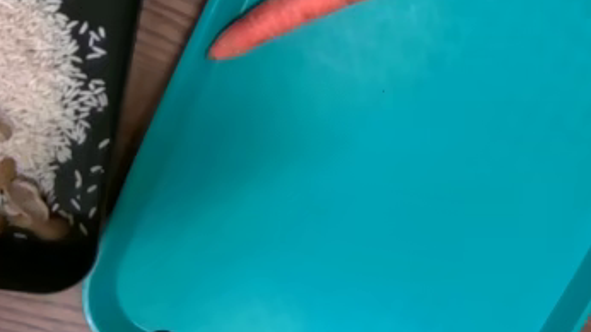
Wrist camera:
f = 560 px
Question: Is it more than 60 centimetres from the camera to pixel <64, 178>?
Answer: No

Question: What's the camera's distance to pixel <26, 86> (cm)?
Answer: About 28.8 centimetres

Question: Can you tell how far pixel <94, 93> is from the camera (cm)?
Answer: About 29.8 centimetres

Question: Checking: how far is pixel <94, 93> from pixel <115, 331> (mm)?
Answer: About 132 millimetres

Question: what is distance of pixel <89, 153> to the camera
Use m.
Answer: About 0.306 metres

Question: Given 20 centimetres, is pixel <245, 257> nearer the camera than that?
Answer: No

